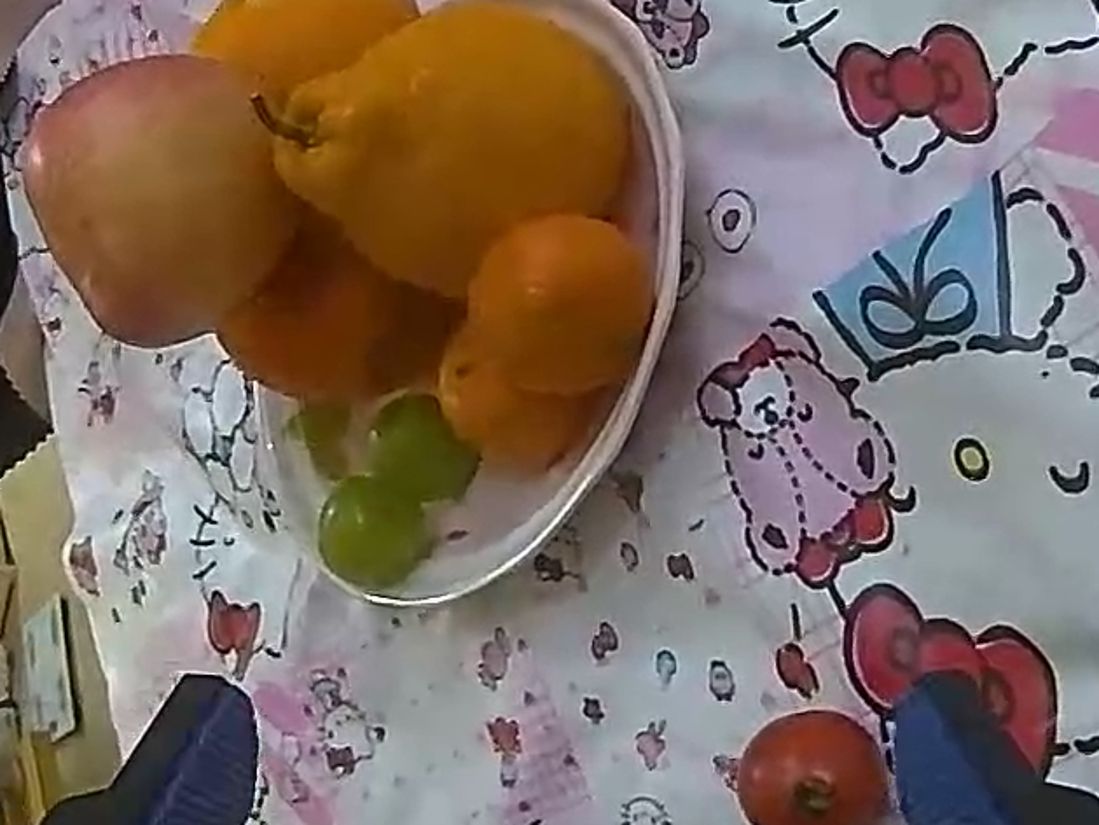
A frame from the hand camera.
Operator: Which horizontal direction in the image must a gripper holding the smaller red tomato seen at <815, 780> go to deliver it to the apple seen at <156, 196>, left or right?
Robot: left
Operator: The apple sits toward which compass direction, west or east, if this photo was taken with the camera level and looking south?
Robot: east
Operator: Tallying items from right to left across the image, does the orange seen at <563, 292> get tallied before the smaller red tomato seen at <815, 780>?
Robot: no
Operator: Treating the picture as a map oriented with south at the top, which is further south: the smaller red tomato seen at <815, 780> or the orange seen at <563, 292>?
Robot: the orange
